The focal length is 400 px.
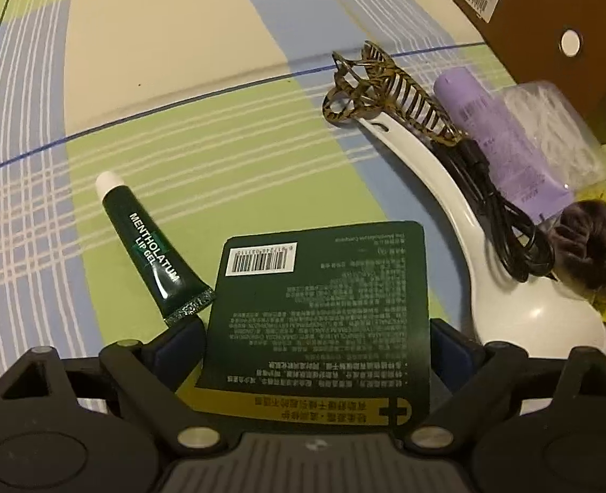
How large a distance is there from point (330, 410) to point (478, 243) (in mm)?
109

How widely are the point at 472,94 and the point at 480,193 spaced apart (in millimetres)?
69

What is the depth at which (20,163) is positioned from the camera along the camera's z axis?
18.6 centimetres

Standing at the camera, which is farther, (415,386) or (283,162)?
(283,162)

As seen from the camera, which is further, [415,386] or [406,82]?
[406,82]

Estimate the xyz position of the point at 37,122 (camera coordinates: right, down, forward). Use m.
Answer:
(-0.165, -0.074, 0.198)

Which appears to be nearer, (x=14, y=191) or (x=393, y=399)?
(x=393, y=399)

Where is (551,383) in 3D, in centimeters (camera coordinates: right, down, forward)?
(6.1, 3.5, 8.0)

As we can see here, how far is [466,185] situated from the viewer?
0.630 ft

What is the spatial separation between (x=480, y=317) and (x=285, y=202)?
107 mm

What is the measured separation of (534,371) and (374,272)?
2.69 inches

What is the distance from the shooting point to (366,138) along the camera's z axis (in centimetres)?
22.0

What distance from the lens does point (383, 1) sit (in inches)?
11.36

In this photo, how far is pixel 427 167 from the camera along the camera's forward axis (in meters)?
0.20

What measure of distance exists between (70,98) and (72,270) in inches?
4.64

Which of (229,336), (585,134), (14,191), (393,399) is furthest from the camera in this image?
(585,134)

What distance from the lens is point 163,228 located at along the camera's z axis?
18.2 cm

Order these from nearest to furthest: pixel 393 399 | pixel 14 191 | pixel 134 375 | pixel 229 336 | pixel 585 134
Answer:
pixel 134 375
pixel 393 399
pixel 229 336
pixel 14 191
pixel 585 134

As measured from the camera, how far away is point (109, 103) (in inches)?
8.25

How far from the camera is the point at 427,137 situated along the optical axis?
0.21 meters

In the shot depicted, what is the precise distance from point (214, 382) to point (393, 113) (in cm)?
17.8

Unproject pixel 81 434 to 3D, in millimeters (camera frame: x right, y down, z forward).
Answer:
(-39, 33, 57)

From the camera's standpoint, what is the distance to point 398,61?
0.26 metres
